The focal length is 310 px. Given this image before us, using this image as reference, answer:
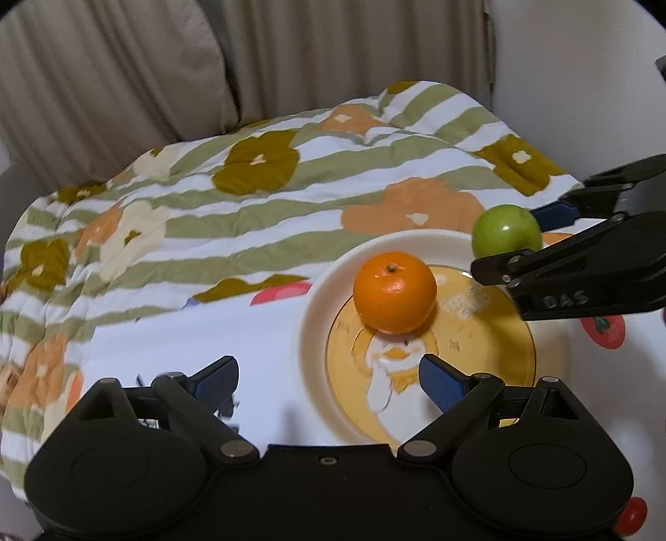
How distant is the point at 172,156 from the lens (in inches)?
37.03

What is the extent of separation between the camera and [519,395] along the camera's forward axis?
0.085 m

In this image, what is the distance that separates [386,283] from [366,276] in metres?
0.016

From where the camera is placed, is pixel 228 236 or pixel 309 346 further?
pixel 228 236

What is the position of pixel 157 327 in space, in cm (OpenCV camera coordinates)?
(-17.8, 4.0, 29.0)

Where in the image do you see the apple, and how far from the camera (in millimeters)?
[506,237], 169 millimeters

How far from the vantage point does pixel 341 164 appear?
678mm

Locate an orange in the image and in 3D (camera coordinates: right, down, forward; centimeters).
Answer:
[394,292], at (4.5, 0.2, 20.8)

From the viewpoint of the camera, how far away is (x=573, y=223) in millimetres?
156

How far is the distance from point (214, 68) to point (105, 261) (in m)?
0.679

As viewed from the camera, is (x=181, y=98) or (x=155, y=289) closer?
(x=155, y=289)

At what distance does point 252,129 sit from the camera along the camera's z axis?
0.957m

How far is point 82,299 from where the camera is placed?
63.3 cm

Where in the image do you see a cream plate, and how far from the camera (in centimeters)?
(321, 316), 23.7 centimeters

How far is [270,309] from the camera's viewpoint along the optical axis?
28.1 centimetres

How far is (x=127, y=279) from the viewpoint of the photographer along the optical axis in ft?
2.089

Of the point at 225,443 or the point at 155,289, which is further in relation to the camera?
the point at 155,289

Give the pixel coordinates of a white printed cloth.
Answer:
(258, 333)

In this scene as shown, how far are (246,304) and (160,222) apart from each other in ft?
1.905

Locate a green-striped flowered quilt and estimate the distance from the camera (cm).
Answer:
[291,187], 71.3 cm

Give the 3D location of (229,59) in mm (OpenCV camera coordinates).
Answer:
(-339, -790, 810)

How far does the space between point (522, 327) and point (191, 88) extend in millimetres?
1121
